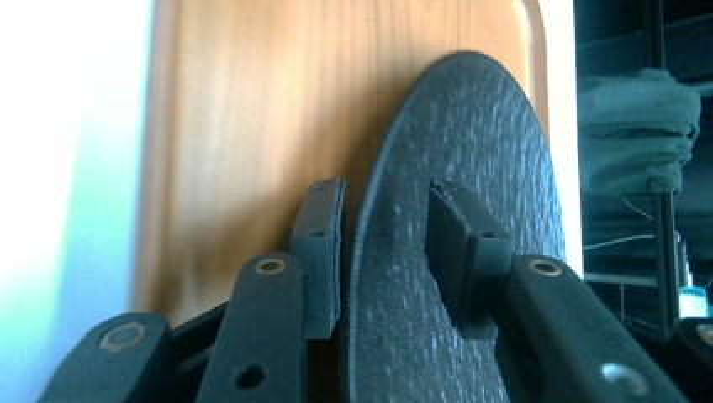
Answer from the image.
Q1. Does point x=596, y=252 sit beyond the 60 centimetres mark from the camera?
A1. yes

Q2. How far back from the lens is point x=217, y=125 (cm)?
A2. 8.7 centimetres

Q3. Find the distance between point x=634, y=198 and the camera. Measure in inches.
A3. 39.1 inches

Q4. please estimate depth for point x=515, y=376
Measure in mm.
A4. 67 millimetres

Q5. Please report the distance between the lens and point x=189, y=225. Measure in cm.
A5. 8.1 centimetres

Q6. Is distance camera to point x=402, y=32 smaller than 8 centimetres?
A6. no

